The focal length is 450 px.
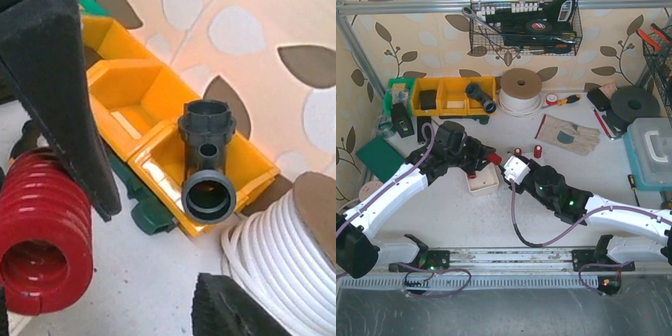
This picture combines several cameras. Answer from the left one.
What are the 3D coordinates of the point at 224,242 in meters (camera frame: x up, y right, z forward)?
(-0.085, 0.062, 0.537)

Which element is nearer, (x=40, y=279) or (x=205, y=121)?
(x=40, y=279)

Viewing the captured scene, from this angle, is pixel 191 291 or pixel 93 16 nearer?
pixel 191 291

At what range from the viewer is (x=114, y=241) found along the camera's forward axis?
0.470 metres

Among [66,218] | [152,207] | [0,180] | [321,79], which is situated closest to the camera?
[66,218]

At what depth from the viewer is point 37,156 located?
0.133 meters

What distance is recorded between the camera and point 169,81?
67.0 cm

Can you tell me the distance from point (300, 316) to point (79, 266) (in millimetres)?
415

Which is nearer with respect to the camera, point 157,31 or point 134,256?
point 134,256

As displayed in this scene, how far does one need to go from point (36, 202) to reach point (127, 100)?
0.570 meters

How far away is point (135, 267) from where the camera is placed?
18.16 inches

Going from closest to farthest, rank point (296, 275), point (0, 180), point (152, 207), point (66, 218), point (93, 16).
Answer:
point (66, 218)
point (0, 180)
point (296, 275)
point (152, 207)
point (93, 16)

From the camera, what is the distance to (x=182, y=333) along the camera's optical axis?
1.436ft

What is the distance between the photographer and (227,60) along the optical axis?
2.087 feet

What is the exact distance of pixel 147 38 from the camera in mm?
689

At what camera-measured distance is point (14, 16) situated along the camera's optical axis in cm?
8.9

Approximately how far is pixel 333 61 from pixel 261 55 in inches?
3.46

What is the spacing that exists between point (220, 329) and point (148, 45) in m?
0.651

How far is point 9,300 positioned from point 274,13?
564mm

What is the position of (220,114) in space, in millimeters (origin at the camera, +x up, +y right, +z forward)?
(61, 57, 516)

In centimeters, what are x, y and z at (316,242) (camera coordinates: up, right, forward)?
(-7.0, 13.8, 45.7)

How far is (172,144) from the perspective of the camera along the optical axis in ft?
1.831

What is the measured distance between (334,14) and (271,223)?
0.859ft
